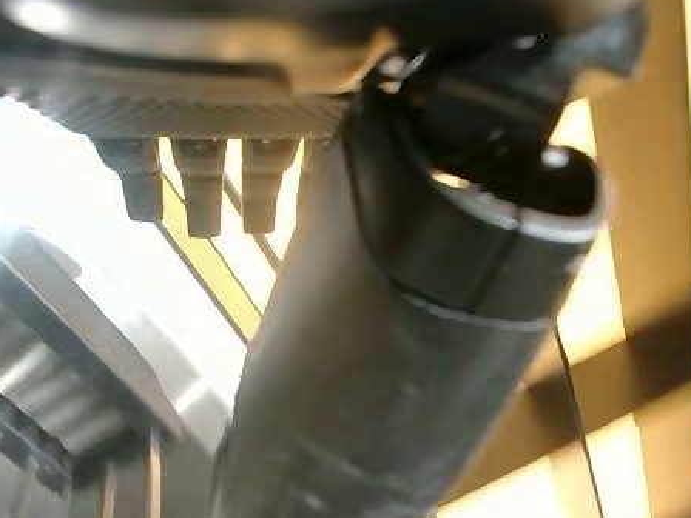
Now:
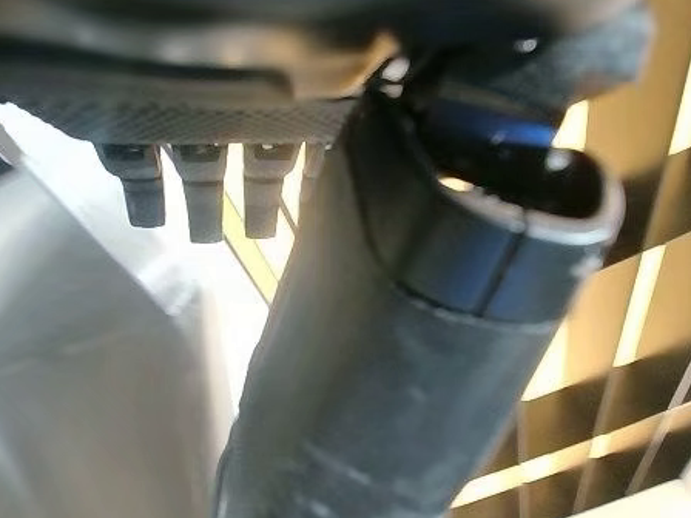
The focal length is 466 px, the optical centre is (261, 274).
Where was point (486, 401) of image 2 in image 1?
on the gripper
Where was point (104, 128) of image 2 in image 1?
on the gripper
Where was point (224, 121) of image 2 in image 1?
on the gripper
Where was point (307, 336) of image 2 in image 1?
on the gripper
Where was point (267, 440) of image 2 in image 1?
on the gripper
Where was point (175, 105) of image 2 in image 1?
on the gripper
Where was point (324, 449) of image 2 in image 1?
on the gripper
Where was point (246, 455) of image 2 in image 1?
on the gripper
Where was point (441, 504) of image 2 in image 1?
on the gripper
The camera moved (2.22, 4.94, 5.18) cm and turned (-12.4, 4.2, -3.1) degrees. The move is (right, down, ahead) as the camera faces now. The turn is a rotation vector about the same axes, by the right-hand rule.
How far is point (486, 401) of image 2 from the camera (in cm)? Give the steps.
Match in image 1: it moves with the camera, so can't triangulate
Depth ≈ 5.4 cm
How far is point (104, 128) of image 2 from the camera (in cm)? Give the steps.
Match in image 1: it moves with the camera, so can't triangulate
Depth ≈ 8.0 cm
